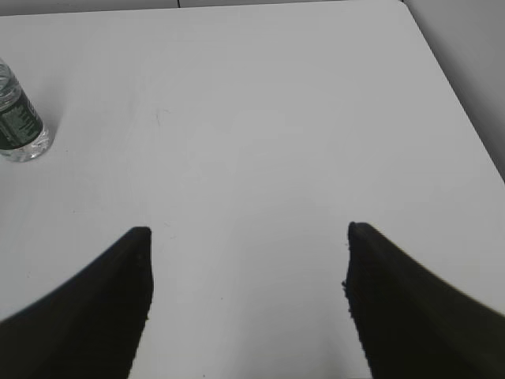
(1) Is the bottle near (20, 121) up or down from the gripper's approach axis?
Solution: Down.
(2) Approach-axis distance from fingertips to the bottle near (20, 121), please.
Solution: Roughly 0.296 m.
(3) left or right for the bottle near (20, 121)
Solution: Left.
